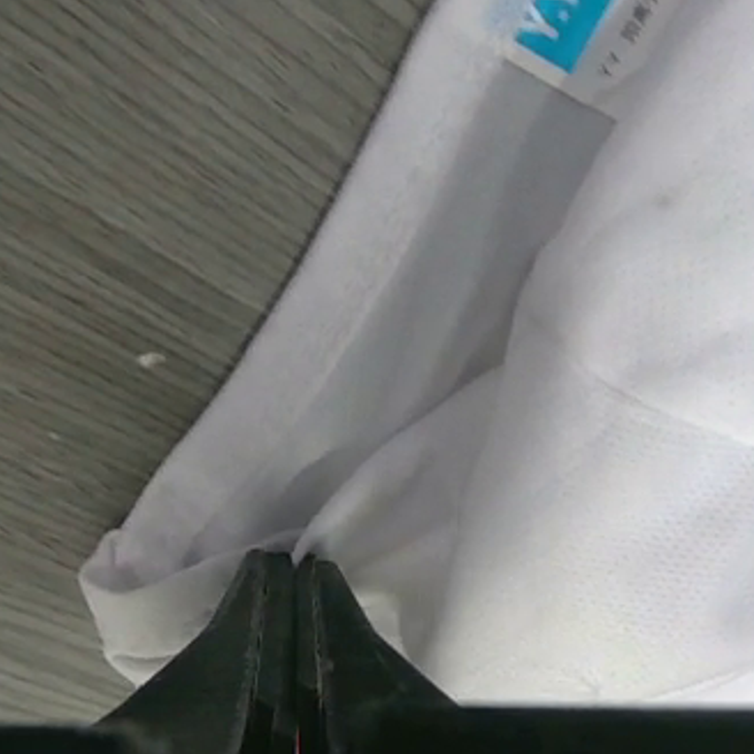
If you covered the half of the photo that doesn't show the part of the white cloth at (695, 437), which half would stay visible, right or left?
Right
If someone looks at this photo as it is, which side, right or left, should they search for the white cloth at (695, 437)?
Right
